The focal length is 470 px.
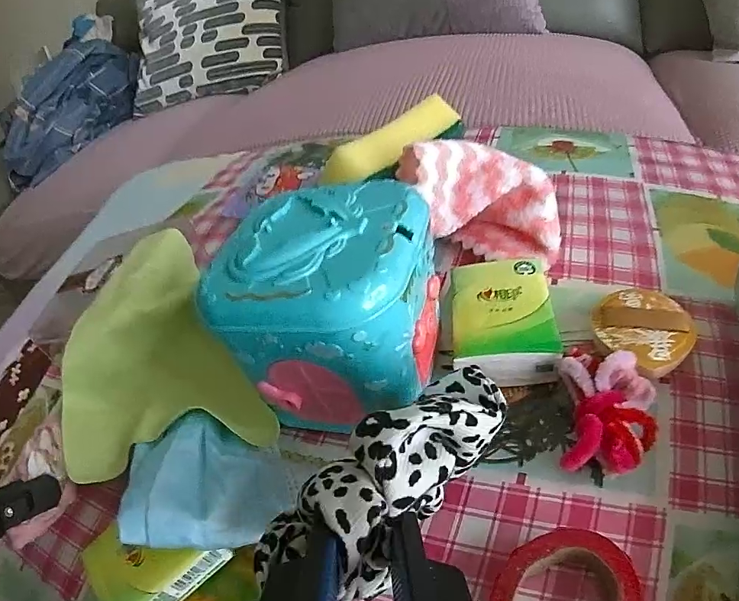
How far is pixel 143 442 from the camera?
7.31 inches

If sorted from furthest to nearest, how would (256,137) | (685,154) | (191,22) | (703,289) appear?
(191,22)
(256,137)
(685,154)
(703,289)

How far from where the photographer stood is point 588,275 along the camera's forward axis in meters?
0.241

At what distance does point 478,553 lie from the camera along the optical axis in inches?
5.89

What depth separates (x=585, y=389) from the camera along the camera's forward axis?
0.168 metres

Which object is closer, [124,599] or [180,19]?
[124,599]

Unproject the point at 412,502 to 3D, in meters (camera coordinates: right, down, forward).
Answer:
(0.011, 0.050, 0.110)

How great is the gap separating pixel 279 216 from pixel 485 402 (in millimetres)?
106

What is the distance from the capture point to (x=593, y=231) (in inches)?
10.57

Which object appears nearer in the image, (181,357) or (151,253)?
(181,357)

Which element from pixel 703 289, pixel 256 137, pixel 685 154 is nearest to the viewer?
pixel 703 289

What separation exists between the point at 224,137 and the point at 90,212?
1.121ft

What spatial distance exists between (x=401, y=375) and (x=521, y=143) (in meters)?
0.291

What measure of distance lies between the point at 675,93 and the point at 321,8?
752 millimetres

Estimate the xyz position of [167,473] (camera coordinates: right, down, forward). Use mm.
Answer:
(-77, 62, 156)

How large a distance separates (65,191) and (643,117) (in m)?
1.025

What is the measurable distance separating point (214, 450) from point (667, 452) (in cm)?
18.7

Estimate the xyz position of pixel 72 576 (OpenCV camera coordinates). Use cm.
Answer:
(-15.6, 13.4, 17.5)

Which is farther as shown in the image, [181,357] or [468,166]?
[468,166]

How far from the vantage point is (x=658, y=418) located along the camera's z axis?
0.168 meters

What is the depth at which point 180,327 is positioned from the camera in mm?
231

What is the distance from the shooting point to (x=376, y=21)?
79.9cm

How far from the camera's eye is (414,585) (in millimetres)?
75
